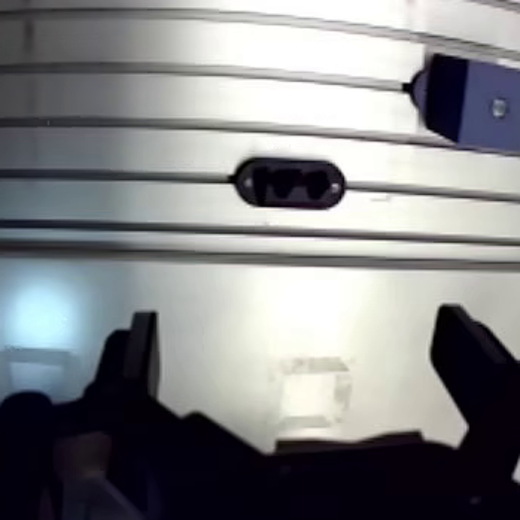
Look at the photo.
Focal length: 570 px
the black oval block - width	1.8 inches
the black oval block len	4.3 inches
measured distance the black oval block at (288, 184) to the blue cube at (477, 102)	7.4 inches
